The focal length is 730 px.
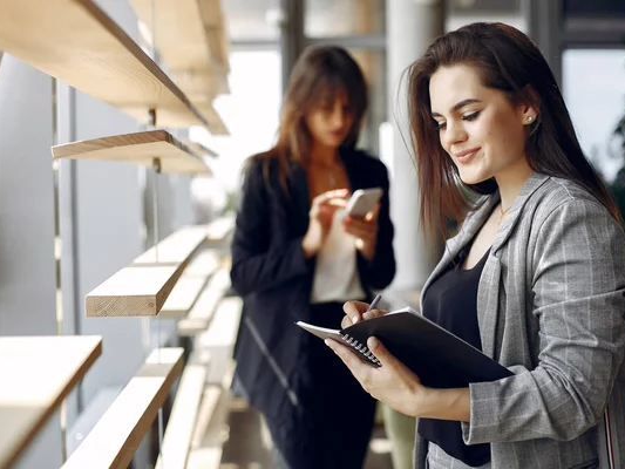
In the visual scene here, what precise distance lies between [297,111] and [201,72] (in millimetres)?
314

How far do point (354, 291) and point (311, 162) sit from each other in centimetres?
42

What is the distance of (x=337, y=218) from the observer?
2141 millimetres

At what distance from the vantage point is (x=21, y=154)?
150cm

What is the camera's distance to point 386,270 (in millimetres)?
2186

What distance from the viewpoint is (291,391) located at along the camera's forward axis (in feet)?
6.69

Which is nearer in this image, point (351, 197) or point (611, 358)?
point (611, 358)

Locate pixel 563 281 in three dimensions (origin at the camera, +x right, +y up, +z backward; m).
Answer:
(0.37, -0.07, -1.07)

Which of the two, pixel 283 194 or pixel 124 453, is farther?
pixel 283 194

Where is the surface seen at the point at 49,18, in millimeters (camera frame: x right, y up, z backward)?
(-263, 216, -729)

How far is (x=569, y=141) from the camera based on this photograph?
1.23 m

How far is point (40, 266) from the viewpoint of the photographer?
4.90 ft

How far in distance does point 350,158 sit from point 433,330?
1274 mm

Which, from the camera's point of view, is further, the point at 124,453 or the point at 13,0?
the point at 124,453

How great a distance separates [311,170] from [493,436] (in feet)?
4.18

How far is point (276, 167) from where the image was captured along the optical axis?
2.13m

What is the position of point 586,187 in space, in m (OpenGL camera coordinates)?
(0.44, 0.08, -1.19)

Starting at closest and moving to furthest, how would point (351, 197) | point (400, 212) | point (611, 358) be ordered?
point (611, 358), point (351, 197), point (400, 212)

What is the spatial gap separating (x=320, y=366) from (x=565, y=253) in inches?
43.8

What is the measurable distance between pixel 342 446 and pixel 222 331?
90.8 inches

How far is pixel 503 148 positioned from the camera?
122 centimetres

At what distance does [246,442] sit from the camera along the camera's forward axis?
12.6 feet

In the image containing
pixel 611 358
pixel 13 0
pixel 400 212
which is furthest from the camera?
pixel 400 212
